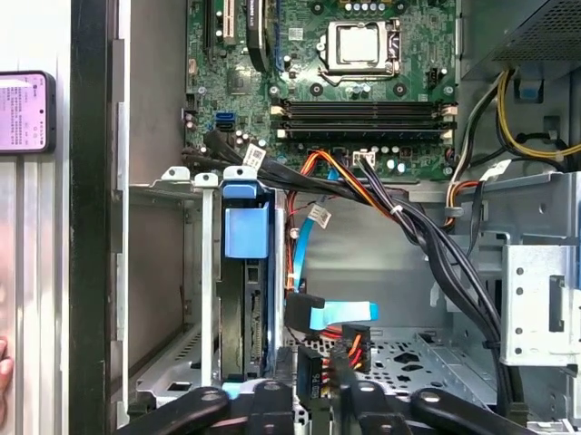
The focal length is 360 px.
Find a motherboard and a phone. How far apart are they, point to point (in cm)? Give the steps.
Motherboard: pixel (349, 79), depth ≈ 32.5 cm
Phone: pixel (27, 91), depth ≈ 34.2 cm
Gap across the image ≈ 30.8 cm
Depth gap = 34.2 - 32.5 = 1.7 cm
Straight-line distance = √(gap across the image² + depth gap²) = √(30.8² + 1.7²) = 30.8 cm
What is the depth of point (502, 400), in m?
0.201
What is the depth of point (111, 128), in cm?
17.8
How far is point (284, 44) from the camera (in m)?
0.329
